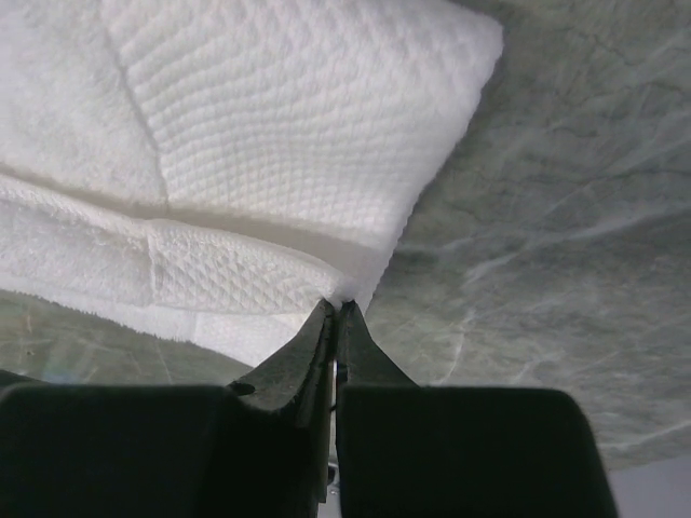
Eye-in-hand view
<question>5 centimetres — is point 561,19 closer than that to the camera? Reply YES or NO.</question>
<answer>NO.</answer>
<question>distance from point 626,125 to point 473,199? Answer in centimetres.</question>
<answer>Roughly 4 centimetres.</answer>
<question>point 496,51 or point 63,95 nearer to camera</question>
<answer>Point 496,51.</answer>
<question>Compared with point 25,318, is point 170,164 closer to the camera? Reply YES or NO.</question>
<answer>YES.</answer>
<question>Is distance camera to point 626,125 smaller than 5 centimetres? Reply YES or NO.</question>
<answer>NO.</answer>
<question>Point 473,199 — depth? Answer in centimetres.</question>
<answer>Roughly 13 centimetres.</answer>
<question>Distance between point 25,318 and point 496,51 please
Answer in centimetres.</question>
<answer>Roughly 32 centimetres.</answer>
